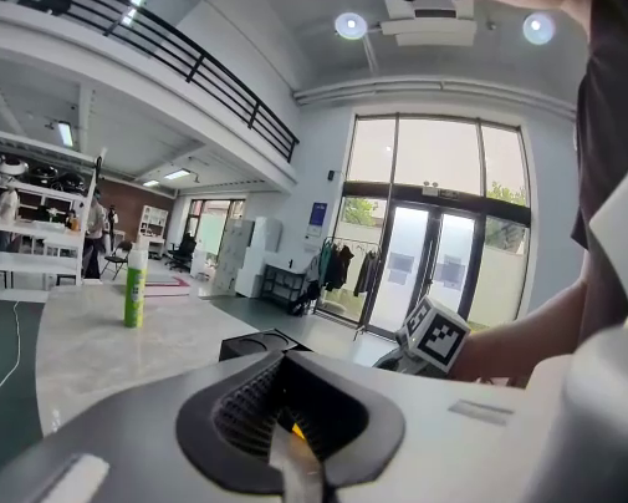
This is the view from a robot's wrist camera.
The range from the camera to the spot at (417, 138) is 3.33 m.
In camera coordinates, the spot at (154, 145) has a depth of 2.67 m.
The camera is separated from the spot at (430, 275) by 2.98 m.
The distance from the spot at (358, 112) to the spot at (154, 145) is 4.44 m.
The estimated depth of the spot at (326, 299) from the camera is 3.75 m.
